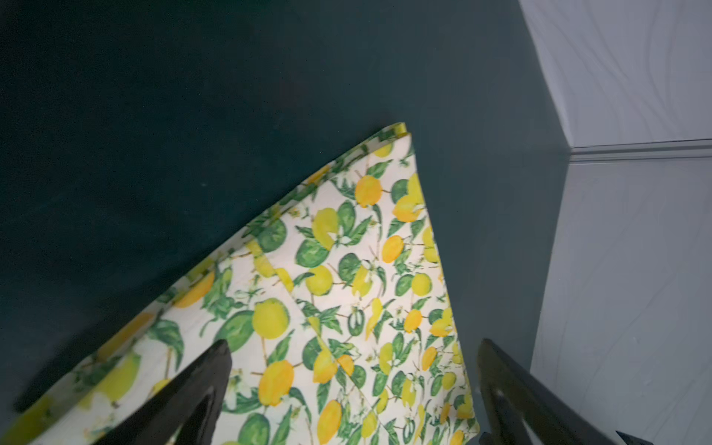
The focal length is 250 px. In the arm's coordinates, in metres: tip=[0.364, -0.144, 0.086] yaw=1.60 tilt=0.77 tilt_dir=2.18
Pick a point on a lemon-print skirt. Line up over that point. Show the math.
Lemon-print skirt: at (320, 292)
Where the gripper would land: (276, 301)
Error right in the picture ≈ 0.029 m
Error up in the picture ≈ -0.003 m
Picture right, in the arm's axes = (cos(yaw), sin(yaw)) = (cos(1.60), sin(1.60)) = (-0.029, 1.000)
Picture up, in the arm's axes = (-sin(yaw), cos(yaw)) = (-1.000, -0.029)
Move = error right * picture right + error up * picture up = 0.029 * (-0.029, 1.000) + (-0.003) * (-1.000, -0.029) = (0.002, 0.029) m
Target = tip + move = (0.364, -0.144) + (0.002, 0.029) = (0.366, -0.115) m
Length of the move = sqrt(0.002^2 + 0.029^2) = 0.029 m
Lined up before the move (within 0.02 m)? 0.029 >= 0.02, so no
